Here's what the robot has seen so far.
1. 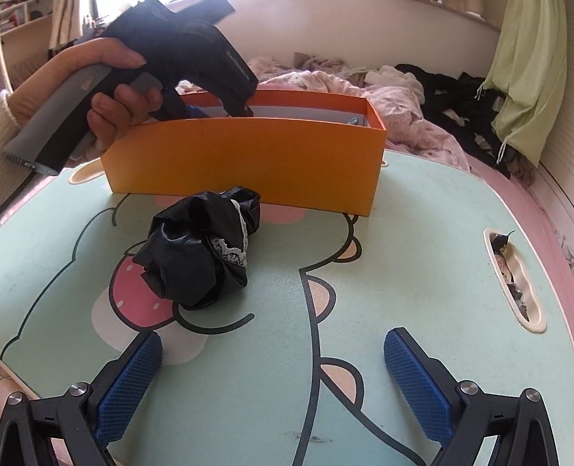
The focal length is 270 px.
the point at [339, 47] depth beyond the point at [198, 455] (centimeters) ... 95.0
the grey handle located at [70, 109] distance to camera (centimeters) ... 10.1
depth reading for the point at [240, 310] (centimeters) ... 12.6
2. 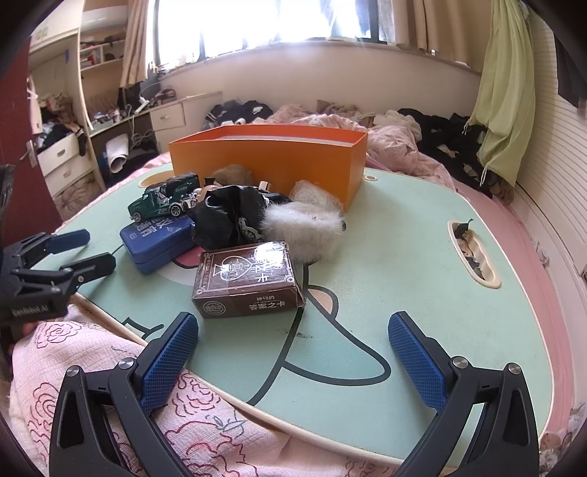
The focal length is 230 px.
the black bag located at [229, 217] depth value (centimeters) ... 14.4
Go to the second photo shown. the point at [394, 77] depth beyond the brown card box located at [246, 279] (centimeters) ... 78.5
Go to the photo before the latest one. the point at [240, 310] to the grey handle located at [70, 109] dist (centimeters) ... 15.0
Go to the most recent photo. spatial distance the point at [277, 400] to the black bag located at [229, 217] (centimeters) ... 11.3
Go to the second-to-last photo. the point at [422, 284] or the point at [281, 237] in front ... point at [422, 284]
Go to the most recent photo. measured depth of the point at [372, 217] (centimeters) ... 21.3
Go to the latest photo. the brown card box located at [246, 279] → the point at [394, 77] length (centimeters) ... 138.4
